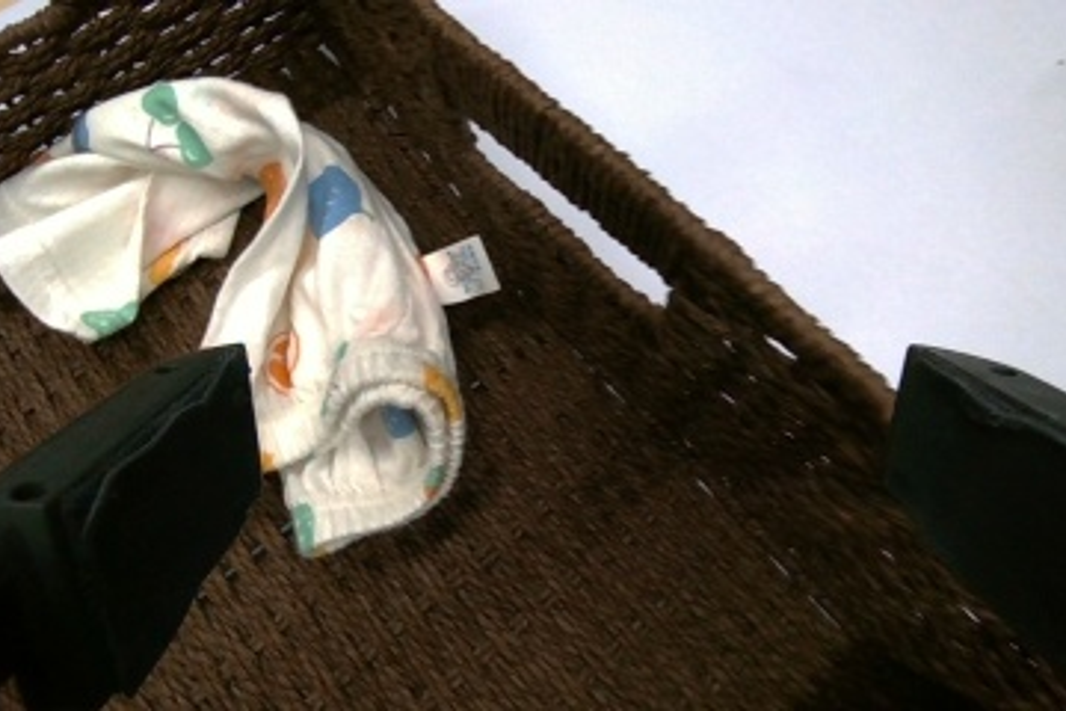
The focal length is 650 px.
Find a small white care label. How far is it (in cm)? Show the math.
Position in the image: (457, 268)
Endpoints: (451, 248), (470, 297)
Span in pixels = √((470 − 451)² + (297 − 248)²) = 53 px
Actual span ≈ 1.9 cm
Depth = focal length × actual span ÷ span in pixels = 650 × 1.9 ÷ 53 = 23.3 cm
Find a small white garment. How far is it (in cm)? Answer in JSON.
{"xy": [122, 205], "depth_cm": 23.8}
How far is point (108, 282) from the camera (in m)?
0.236
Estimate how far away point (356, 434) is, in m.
0.219
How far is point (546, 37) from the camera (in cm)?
30.0
